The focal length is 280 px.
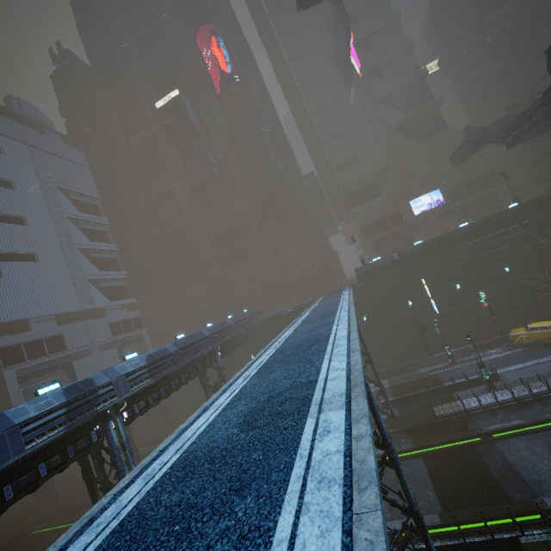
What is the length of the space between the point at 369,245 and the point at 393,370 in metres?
24.2

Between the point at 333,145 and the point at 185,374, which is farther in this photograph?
the point at 333,145

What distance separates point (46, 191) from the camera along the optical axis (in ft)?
155

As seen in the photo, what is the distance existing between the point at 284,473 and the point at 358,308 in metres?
36.4

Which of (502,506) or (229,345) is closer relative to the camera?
(502,506)

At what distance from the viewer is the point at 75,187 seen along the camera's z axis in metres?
53.2

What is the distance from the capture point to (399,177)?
5050 cm

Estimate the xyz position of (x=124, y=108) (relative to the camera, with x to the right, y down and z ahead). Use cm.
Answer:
(-3551, -3936, 6475)

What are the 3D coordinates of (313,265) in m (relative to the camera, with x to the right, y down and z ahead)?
(7.48, -1.93, 53.78)

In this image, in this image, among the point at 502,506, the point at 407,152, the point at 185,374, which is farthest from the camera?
the point at 407,152

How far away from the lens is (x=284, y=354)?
36.8ft

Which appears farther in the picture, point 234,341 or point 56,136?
point 56,136

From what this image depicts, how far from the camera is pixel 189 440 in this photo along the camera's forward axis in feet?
20.2

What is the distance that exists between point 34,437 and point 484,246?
4421cm

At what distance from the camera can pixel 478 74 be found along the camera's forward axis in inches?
1937

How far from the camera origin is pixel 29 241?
4144cm

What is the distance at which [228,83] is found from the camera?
181 ft

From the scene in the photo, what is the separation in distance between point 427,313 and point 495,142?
67.3ft

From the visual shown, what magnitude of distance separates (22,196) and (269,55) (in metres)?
54.4

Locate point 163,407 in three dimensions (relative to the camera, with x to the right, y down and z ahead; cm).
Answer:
(-1882, 2214, 4616)

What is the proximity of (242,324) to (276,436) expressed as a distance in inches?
1327

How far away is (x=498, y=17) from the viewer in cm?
4312

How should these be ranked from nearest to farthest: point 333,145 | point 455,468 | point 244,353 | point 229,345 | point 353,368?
1. point 353,368
2. point 455,468
3. point 229,345
4. point 244,353
5. point 333,145
